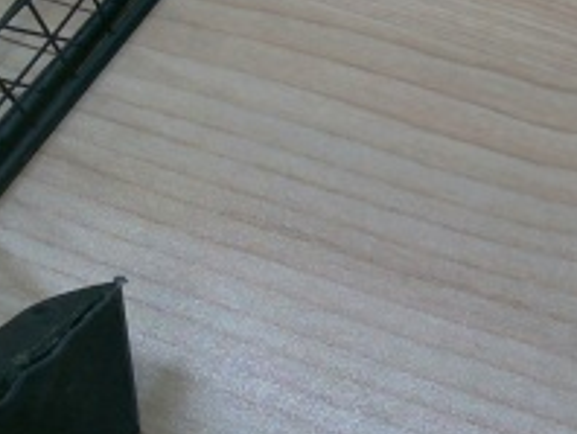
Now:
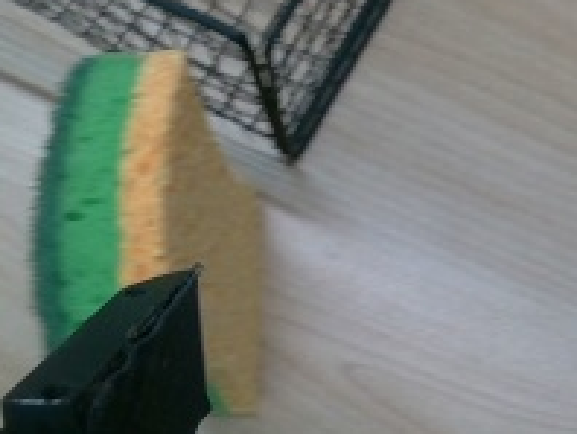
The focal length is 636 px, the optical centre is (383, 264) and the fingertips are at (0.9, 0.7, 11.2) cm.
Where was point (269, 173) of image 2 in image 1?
out of view
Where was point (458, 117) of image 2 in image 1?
[317, 120]
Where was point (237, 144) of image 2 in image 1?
out of view
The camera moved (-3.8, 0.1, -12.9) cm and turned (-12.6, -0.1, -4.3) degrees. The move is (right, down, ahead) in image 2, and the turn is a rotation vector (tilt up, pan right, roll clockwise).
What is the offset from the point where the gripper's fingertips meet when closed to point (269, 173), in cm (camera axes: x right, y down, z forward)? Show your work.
Match in image 1: out of view, so can't triangulate
Depth by eye ≈ 23.5 cm
Right of the camera = (x − centre x) × depth ÷ focal length = (269 − 383) × 23.5 ÷ 636 = -4.2 cm
Down from the camera = (y − centre y) × depth ÷ focal length = (173 − 264) × 23.5 ÷ 636 = -3.4 cm
Offset = (right, down, depth) − fingertips = (-4.2, -3.4, 23.5) − (0.9, 0.7, 11.2) = (-5.1, -4.1, 12.3) cm
Between the fingers? no
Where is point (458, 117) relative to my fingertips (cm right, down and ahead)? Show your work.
Match in image 1: (317, 120)
Lens distortion: small
With the camera's turn undone = (317, 120) rotated by (12.6, 0.1, 4.3) degrees = (330, -42)
Shift in y = -42 − 117 = -159 px
Pixels from centre = -42 − 264 = -306 px
Depth = (focal length × move down − pixels from centre × move ahead) ÷ shift = (636 × 0.1 − (-306) × (-12.9)) ÷ (-159) = (63.6 − 3947.4) ÷ (-159) = -3883.8 ÷ (-159) = 24.4 cm
Right of the camera = (x − centre x) × depth ÷ focal length = (458 − 383) × 24.4 ÷ 636 = 2.9 cm
Down from the camera = (y − centre y) × depth ÷ focal length = (117 − 264) × 24.4 ÷ 636 = -5.6 cm
Offset = (right, down, depth) − fingertips = (2.9, -5.6, 24.4) − (0.9, 0.7, 11.2) = (2.0, -6.3, 13.2) cm
Between the fingers? no
